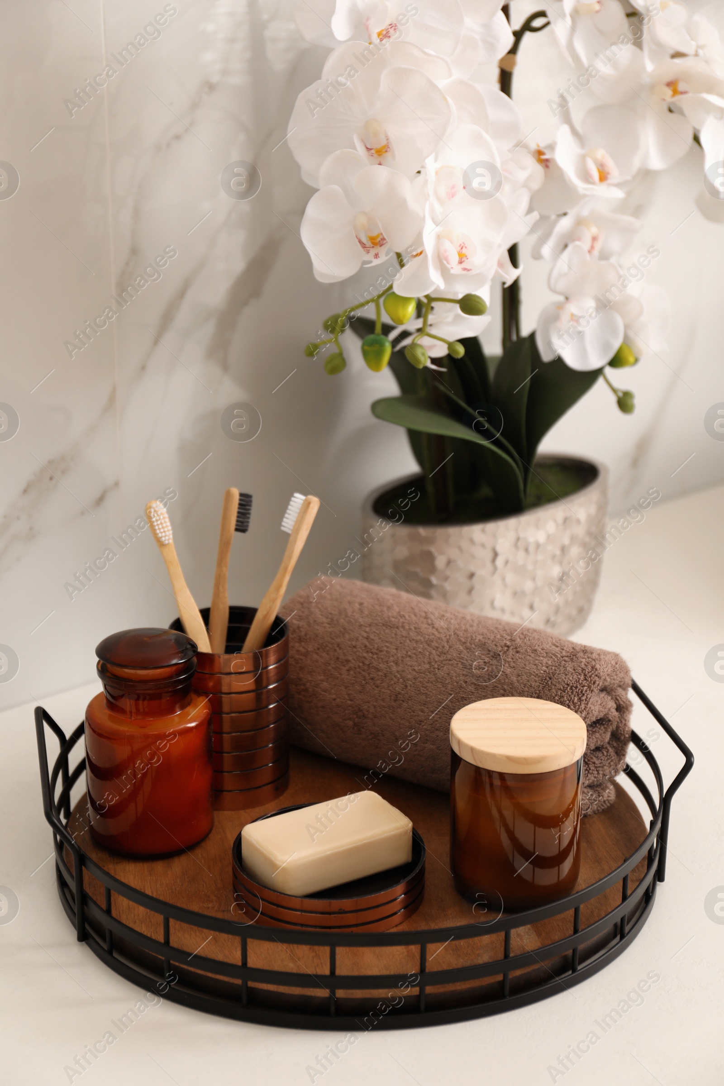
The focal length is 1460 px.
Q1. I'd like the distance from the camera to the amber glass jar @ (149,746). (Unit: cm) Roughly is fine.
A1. 79

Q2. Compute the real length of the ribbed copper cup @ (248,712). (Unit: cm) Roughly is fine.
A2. 12

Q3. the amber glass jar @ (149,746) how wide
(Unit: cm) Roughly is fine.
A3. 7

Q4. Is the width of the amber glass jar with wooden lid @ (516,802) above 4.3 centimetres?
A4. Yep

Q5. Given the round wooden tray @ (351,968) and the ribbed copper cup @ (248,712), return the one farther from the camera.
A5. ribbed copper cup

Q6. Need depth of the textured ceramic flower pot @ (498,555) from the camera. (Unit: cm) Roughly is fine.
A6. 106

